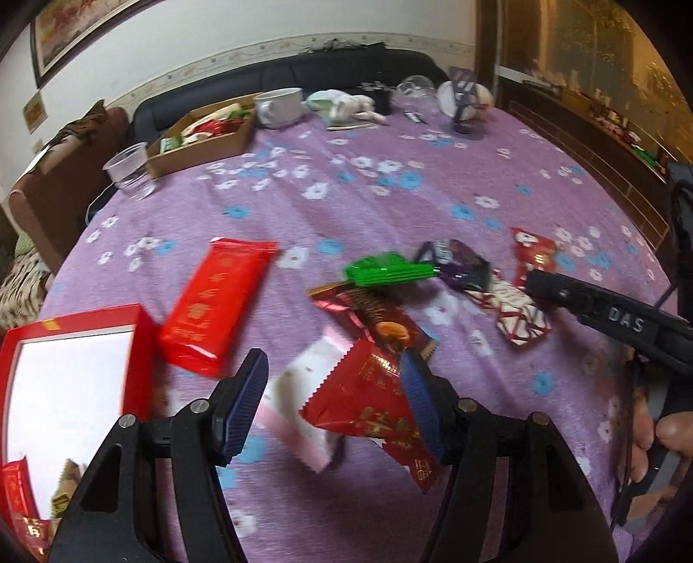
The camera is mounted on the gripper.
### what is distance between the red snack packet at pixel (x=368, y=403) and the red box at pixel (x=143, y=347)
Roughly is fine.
About 146 millimeters, straight-line.

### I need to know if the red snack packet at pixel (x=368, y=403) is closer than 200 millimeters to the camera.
yes

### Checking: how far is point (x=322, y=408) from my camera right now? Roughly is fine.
114 millimeters or so.

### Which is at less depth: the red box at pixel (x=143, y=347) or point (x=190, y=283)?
It's the red box at pixel (x=143, y=347).

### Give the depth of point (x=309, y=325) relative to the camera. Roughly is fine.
169 millimeters or so.

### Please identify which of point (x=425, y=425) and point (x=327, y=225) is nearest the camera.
That would be point (x=425, y=425).

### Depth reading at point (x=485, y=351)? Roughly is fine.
It's 146 millimeters away.

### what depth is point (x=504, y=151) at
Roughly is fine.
331 millimeters from the camera.

